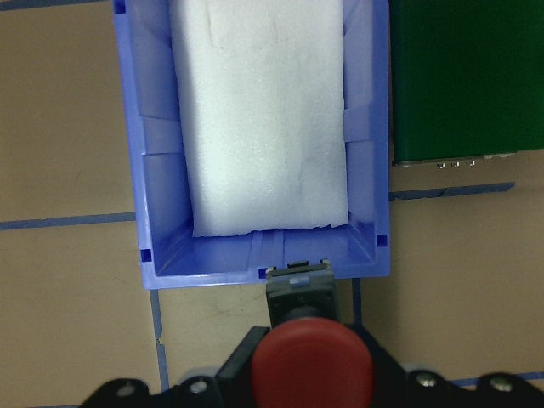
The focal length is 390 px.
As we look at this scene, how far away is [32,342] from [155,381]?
6.15 inches

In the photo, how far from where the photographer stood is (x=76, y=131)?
43.9cm

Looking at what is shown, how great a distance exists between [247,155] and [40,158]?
239 millimetres

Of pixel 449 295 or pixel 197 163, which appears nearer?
pixel 197 163

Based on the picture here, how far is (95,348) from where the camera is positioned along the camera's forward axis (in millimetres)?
482

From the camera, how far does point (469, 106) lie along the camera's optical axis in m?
0.364

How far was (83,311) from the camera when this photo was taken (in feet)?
1.555

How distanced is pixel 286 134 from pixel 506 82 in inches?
8.24

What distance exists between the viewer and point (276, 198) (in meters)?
0.418

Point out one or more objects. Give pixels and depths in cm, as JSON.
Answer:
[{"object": "blue bin", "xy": [212, 277], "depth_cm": 32.0}, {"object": "red button", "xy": [311, 367], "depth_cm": 12.0}]

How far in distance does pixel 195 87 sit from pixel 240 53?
5.7 centimetres

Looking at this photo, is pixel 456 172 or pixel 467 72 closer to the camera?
pixel 467 72

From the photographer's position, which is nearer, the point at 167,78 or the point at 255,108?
the point at 167,78

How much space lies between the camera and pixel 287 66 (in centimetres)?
39.7

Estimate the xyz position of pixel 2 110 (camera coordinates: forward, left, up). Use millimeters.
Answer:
(436, 301, 105)

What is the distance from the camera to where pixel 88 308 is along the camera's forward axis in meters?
0.473

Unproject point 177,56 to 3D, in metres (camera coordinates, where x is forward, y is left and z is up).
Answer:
(0.397, 0.098, 0.150)

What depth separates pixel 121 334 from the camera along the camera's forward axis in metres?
0.479
